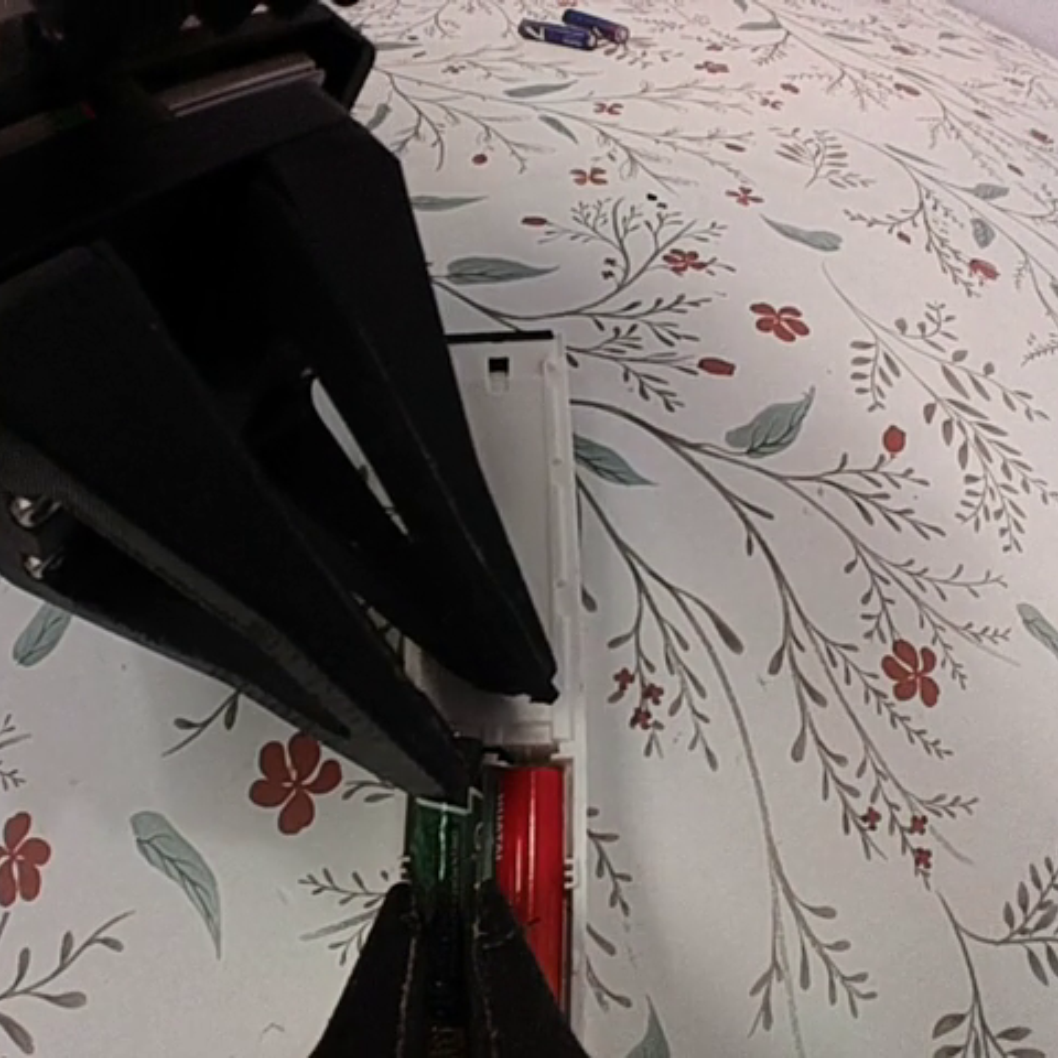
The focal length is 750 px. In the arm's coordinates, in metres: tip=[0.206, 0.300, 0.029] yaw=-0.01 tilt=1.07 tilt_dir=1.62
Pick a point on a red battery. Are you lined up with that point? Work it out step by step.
Red battery: at (530, 792)
Going straight down, the gripper lands at: (442, 908)
Offset right in the picture ≈ 0.013 m
Offset up in the picture ≈ 0.018 m
Picture right, in the arm's axes = (cos(yaw), sin(yaw)) = (cos(-0.01), sin(-0.01)) = (1.000, -0.010)
Picture up, in the arm's axes = (-sin(yaw), cos(yaw)) = (0.010, 1.000)
Move = offset right × picture right + offset up × picture up = 0.013 × (1.000, -0.010) + 0.018 × (0.010, 1.000) = (0.013, 0.018) m
New position = tip + move = (0.206, 0.300) + (0.013, 0.018) = (0.219, 0.318) m
Length of the move = √(0.013² + 0.018²) = 0.022 m
Lined up (within 0.02 m)? 0.022 ≥ 0.02, so no
